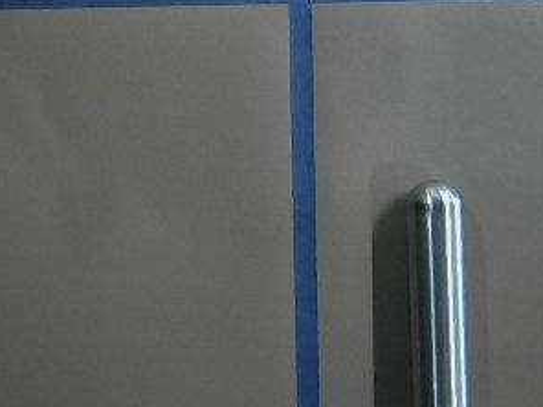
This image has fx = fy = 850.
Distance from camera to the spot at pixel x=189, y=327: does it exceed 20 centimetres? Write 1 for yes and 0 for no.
1

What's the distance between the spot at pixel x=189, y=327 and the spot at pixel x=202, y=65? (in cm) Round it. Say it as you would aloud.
Eleven centimetres

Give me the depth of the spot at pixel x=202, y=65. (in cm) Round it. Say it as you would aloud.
Thirty-six centimetres

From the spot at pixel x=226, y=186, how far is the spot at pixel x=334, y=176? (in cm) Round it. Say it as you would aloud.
Five centimetres

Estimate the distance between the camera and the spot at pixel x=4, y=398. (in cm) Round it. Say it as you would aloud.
Thirty-seven centimetres

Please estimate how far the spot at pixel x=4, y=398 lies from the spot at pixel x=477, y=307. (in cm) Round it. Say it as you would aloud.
Twenty-one centimetres

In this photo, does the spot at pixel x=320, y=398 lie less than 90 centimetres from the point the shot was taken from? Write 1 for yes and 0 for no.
1

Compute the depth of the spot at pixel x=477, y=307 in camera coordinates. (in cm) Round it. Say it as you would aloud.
Thirty-eight centimetres

